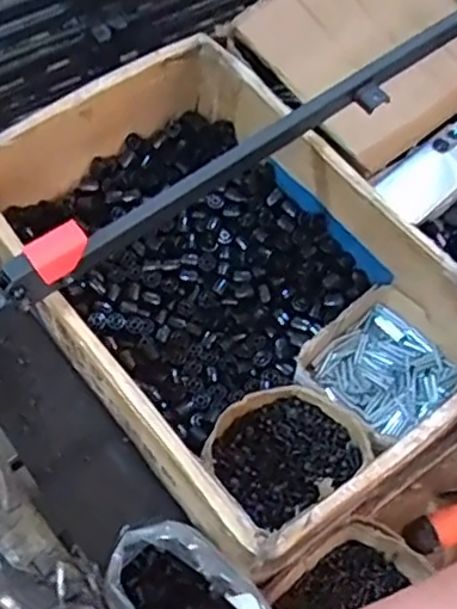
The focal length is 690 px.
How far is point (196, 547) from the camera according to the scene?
2.078ft

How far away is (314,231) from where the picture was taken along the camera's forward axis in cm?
85.3

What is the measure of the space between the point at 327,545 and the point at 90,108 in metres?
0.56

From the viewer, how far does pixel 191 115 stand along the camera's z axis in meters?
0.93

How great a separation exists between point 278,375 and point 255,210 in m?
0.21

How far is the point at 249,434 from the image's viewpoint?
741 mm

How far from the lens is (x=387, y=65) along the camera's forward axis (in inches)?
29.57

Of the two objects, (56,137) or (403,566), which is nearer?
(403,566)

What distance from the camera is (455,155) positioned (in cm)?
92.7

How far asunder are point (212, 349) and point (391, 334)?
0.21 metres

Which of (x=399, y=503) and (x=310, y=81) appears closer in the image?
(x=399, y=503)

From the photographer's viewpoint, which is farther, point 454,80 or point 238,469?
point 454,80

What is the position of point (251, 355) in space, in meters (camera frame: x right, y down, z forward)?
(0.026, 0.061, 0.811)

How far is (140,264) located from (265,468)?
11.45 inches

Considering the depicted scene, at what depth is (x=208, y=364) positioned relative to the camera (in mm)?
808

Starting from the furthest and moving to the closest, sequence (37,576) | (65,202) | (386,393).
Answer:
(65,202) > (386,393) > (37,576)

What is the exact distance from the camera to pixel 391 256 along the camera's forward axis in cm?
77.4

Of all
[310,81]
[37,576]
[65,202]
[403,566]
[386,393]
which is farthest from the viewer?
[310,81]

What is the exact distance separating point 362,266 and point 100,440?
37.2 centimetres

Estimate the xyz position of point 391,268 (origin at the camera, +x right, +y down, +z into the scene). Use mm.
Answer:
(181, -38, 786)

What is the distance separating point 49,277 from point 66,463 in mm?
260

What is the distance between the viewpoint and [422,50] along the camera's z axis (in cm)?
77.5

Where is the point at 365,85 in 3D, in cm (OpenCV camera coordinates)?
(14.5, -23.0, 76.8)
